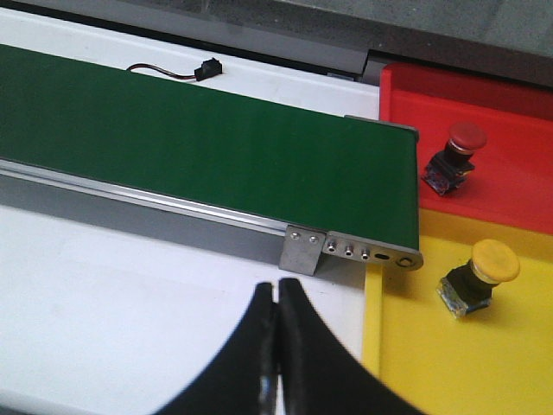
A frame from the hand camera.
[request] how far forward must the claw go to be level with the yellow button
1: 699 mm 2: 196 mm 3: 370 mm
[reply] 2
[request] how far forward must the claw go to be level with the yellow tray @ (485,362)
1: 112 mm 2: 307 mm 3: 185 mm 4: 67 mm
[reply] 3
[request] Lateral offset direction of the yellow tray relative to the TCP: left or right?
1: right 2: left
[reply] 1
[request] What's the horizontal offset of the yellow button from the tool tip in this view?
1: left: 174 mm 2: right: 174 mm
[reply] 2
